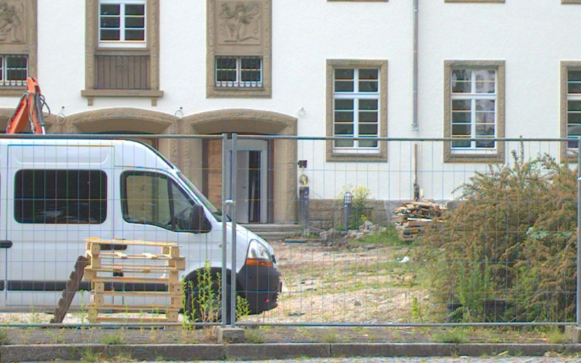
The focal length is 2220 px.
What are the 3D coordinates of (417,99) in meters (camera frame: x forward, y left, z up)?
(55.80, -3.20, 2.05)

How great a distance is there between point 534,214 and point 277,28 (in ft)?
104

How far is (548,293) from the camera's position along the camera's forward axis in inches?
896

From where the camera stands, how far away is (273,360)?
1986 centimetres

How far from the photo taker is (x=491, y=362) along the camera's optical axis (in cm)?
1929

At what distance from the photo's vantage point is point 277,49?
55.8 m

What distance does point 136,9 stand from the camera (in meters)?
55.7

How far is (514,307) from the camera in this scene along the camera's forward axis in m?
23.1

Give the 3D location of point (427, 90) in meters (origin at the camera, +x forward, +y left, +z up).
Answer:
(55.81, -3.45, 2.27)

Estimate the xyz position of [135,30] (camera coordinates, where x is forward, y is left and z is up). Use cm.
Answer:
(5577, 389, 374)

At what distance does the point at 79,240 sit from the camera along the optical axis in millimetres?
26916

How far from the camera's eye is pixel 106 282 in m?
26.8

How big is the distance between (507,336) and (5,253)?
25.6 ft

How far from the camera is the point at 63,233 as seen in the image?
26.9 meters

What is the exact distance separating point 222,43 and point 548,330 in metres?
34.0
